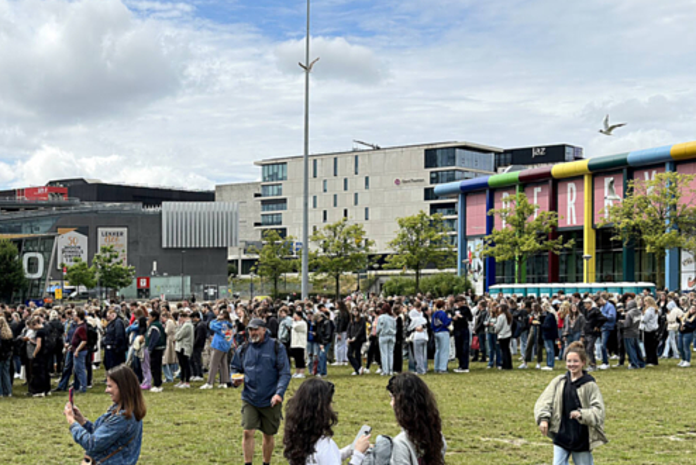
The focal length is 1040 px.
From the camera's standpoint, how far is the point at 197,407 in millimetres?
18187

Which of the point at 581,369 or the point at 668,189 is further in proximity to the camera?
the point at 668,189

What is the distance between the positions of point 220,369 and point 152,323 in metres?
1.81

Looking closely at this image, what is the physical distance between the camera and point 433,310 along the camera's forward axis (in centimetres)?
2532

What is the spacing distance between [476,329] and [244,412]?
16.4 meters

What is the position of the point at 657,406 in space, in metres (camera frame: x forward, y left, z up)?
(18.21, -5.09, -2.90)

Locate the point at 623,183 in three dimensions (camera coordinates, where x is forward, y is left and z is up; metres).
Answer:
(65.08, -16.24, 2.89)

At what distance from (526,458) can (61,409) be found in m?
8.99

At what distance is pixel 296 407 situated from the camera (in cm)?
585

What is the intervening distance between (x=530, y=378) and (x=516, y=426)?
8023 mm

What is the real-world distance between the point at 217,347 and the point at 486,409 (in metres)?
6.73

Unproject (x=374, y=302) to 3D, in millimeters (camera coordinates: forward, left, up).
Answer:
(27573, -642, -1823)

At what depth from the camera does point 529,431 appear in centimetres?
1530

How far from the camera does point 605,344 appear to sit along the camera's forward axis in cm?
2661

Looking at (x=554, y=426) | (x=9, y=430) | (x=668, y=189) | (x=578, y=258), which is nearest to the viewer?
(x=554, y=426)

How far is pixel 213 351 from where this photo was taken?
880 inches

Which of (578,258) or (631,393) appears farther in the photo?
(578,258)

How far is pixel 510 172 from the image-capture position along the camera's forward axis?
7517 cm

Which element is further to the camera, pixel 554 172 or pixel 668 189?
pixel 554 172

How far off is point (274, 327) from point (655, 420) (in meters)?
9.70

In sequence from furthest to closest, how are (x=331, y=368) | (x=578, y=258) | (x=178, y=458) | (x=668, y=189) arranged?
1. (x=578, y=258)
2. (x=668, y=189)
3. (x=331, y=368)
4. (x=178, y=458)

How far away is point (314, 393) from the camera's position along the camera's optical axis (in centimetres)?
583

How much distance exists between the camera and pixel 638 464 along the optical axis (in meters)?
12.7
